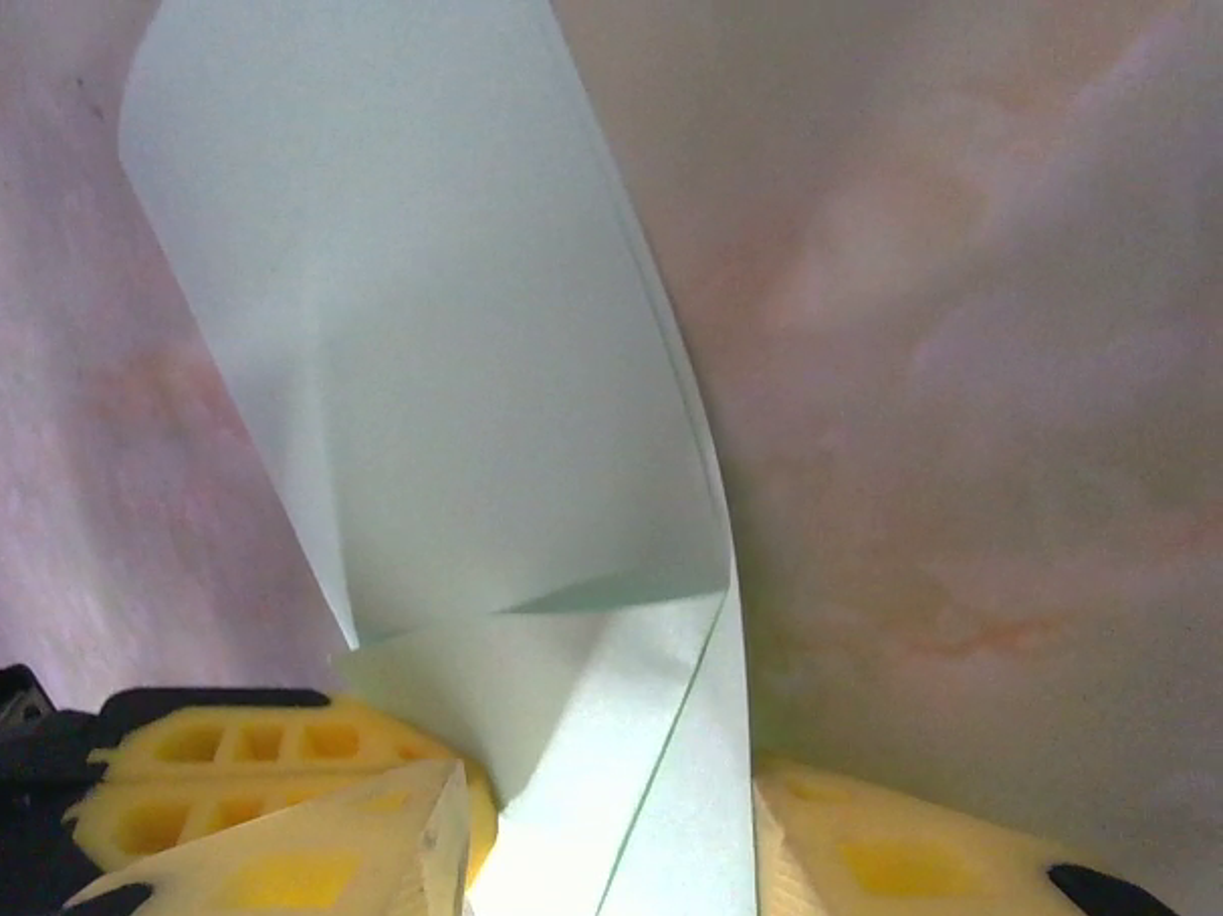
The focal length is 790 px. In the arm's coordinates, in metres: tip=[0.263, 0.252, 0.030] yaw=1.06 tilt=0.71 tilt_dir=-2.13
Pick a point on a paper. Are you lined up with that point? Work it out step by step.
Paper: pixel (378, 186)
Where the gripper would land if lowered vertically: (681, 718)
Offset right in the picture: about -0.050 m
Offset up in the picture: about 0.067 m
Picture right, in the arm's axes = (cos(yaw), sin(yaw)) = (cos(1.06), sin(1.06)) = (0.489, 0.872)
Picture up, in the arm's axes = (-sin(yaw), cos(yaw)) = (-0.872, 0.489)
Move = offset right * picture right + offset up * picture up = -0.050 * (0.489, 0.872) + 0.067 * (-0.872, 0.489) = (-0.083, -0.011) m
New position = tip + move = (0.263, 0.252) + (-0.083, -0.011) = (0.180, 0.241) m
Length of the move = sqrt((-0.083)^2 + (-0.011)^2) = 0.084 m
Lined up (within 0.02 m)? 0.084 >= 0.02, so no
